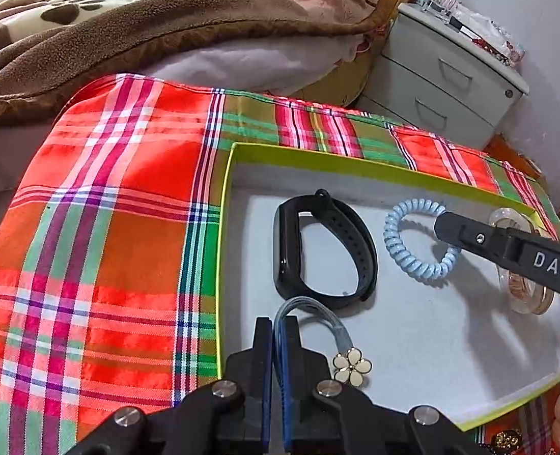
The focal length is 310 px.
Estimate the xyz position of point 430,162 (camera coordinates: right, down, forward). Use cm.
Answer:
(13.7, -6.0, 25.8)

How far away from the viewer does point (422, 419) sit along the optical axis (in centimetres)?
6.2

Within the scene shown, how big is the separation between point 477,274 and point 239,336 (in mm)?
174

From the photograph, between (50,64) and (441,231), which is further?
(50,64)

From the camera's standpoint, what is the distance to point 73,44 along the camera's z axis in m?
0.246

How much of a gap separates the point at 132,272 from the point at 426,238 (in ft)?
0.597

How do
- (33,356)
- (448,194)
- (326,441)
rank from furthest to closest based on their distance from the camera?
(448,194) > (33,356) > (326,441)

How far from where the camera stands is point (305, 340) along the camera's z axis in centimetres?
13.8

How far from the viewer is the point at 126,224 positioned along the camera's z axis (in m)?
0.148

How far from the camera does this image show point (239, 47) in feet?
1.243

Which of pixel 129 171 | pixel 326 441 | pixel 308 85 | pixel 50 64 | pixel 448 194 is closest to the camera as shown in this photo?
pixel 326 441

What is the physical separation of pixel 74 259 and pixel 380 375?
6.34 inches

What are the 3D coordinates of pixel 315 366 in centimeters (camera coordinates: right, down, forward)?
(1.1, 4.3, 9.0)

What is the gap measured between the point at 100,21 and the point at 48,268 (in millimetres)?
313

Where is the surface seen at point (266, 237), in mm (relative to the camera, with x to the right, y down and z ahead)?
(-7, 5, 168)

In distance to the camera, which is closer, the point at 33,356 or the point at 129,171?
the point at 33,356

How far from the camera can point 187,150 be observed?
18.6 centimetres

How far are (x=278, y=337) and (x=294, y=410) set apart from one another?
0.138 feet

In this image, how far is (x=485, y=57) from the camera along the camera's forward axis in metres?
0.583

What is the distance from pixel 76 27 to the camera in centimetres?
24.6

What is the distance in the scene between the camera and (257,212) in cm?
17.6

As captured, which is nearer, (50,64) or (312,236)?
(312,236)

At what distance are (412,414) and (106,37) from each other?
1.346ft
